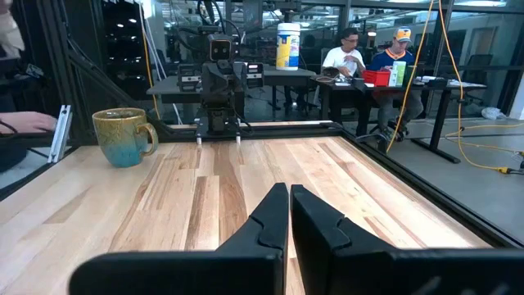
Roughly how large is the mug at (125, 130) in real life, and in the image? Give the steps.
True size ≈ 13.2 cm
Edge pixels: (120, 108), (134, 165)
Apparent size = √((134 - 120)² + (165 - 108)²) = 59 px
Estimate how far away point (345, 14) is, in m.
3.72
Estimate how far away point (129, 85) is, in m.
3.42
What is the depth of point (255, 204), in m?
0.44
